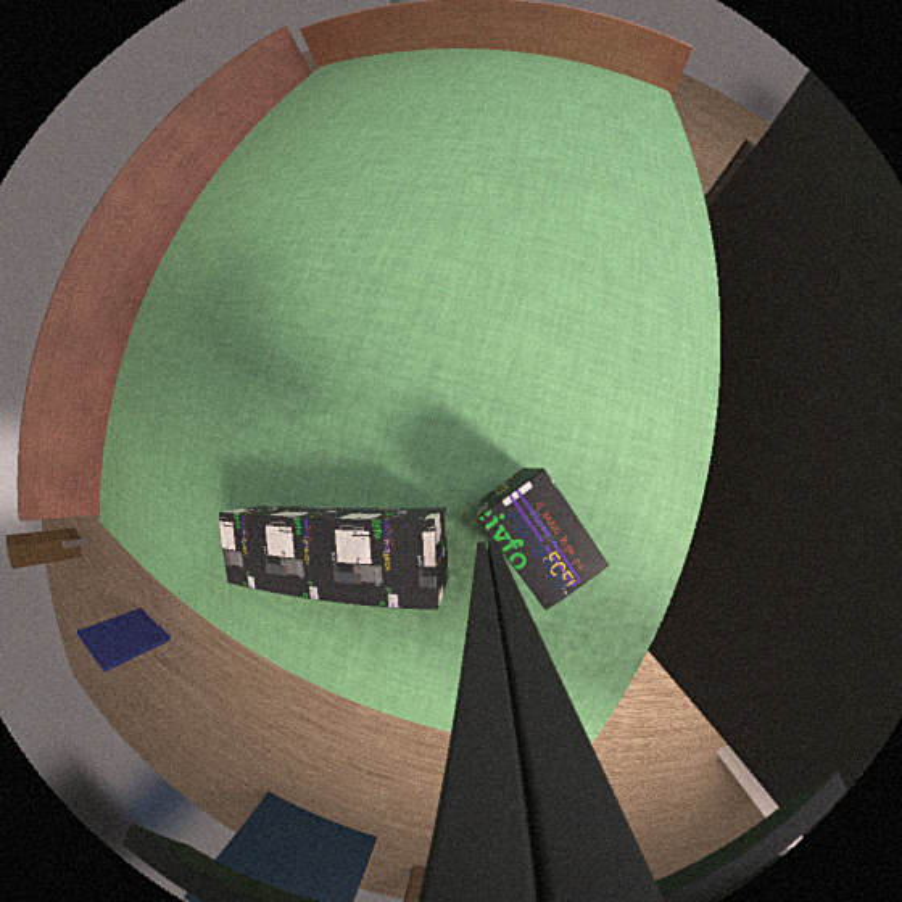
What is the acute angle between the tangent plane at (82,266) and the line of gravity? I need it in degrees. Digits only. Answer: 0
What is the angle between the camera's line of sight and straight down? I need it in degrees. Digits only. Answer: 6
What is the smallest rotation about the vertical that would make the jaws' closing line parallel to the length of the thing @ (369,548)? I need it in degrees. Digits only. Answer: 2
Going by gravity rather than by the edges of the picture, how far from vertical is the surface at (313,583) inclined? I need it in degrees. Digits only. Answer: 90
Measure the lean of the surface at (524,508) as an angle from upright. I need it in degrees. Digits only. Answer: 90
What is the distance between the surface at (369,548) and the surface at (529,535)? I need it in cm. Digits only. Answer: 9
